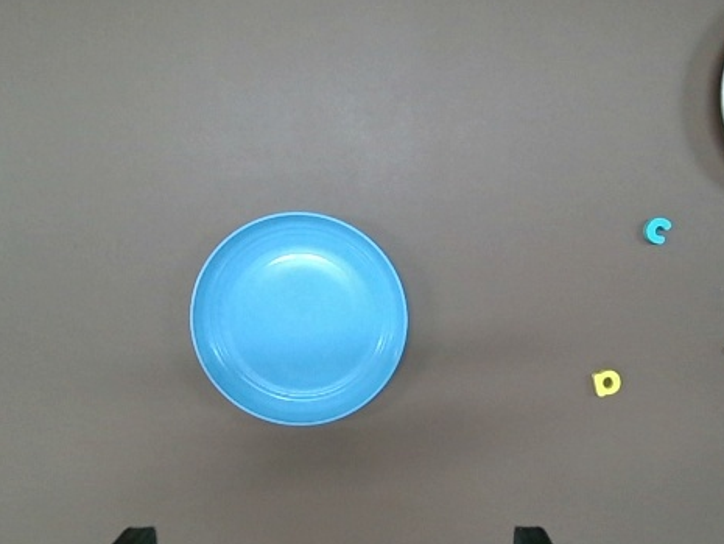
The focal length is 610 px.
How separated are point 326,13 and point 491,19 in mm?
149

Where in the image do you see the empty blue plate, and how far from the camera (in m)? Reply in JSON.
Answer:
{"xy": [299, 320], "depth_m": 0.571}

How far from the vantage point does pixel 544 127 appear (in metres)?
0.566

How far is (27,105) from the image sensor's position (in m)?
0.560

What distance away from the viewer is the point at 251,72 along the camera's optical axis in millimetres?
560

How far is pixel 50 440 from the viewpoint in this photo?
583 mm

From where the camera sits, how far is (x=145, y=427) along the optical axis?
1.912 ft

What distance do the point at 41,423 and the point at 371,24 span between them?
490 millimetres

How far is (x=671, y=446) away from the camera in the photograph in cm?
59.0

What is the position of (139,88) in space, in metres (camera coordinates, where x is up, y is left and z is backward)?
(0.165, 0.201, -0.560)

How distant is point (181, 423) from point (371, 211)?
0.275 meters

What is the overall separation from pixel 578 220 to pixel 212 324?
1.174 feet

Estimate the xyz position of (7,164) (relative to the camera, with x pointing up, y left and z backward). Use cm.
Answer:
(9.8, 32.5, -56.3)

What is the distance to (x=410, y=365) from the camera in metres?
0.581

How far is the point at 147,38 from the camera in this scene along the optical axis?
21.92 inches
